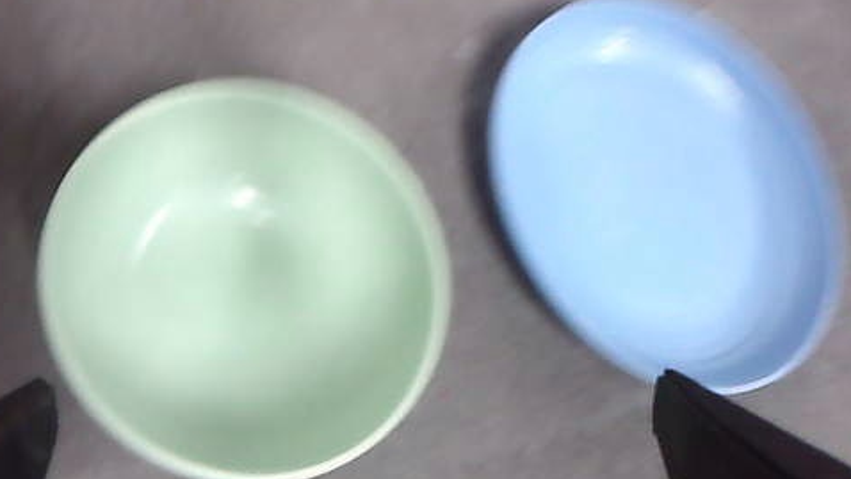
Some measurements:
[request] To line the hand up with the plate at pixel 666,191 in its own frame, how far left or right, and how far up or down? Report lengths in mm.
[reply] It's 155 mm right and 67 mm down.
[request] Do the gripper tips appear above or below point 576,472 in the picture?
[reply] The gripper tips appear above point 576,472 in the picture.
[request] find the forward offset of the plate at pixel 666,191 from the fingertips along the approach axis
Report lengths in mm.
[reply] Roughly 281 mm.
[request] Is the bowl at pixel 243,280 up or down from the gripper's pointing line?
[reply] It's down in the gripper's frame.
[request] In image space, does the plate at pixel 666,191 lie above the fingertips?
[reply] Yes.
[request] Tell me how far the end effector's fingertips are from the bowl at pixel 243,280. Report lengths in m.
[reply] 0.210 m, roughly.
